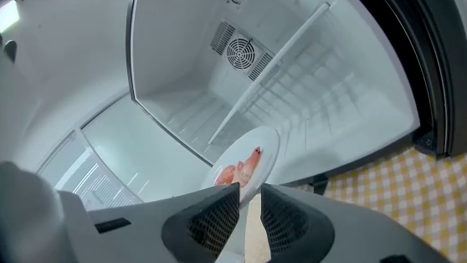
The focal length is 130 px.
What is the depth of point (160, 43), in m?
0.21
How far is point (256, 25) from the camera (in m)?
0.26
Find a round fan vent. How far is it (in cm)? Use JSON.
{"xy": [240, 51], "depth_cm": 30.8}
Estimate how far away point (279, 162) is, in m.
0.31
